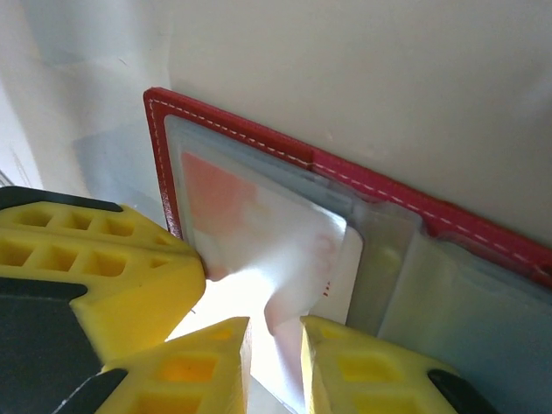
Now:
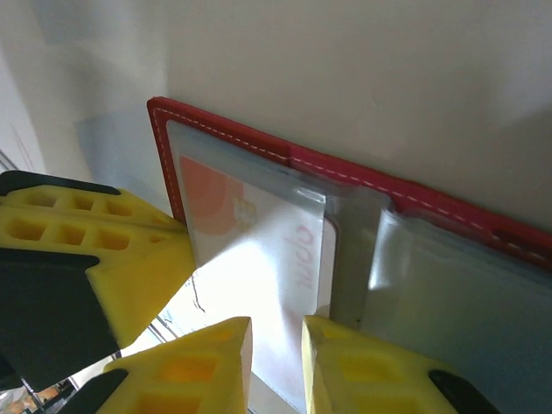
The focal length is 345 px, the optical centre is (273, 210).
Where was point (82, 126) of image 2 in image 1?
[81, 144]
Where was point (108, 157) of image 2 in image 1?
[106, 174]
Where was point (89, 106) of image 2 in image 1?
[87, 125]
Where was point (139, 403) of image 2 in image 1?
on the gripper
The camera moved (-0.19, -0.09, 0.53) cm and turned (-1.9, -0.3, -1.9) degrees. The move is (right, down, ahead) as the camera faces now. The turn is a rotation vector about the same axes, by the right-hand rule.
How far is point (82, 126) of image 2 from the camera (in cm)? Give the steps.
Match in image 1: (81, 144)
Lens distortion: small
With the camera's turn undone = (81, 144) rotated by (1.9, 0.3, 1.9) degrees = (84, 126)
Disparity in x = 84 − 82 = 2 px, too small to triangulate
Depth by eye ≈ 17.8 cm
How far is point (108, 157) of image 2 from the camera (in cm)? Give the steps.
Match in image 1: (106, 174)
Lens distortion: small
With the camera's turn undone = (106, 174) rotated by (1.9, 0.3, 1.9) degrees = (109, 157)
Disparity in x = 109 − 108 = 1 px, too small to triangulate
Depth by eye ≈ 17.3 cm
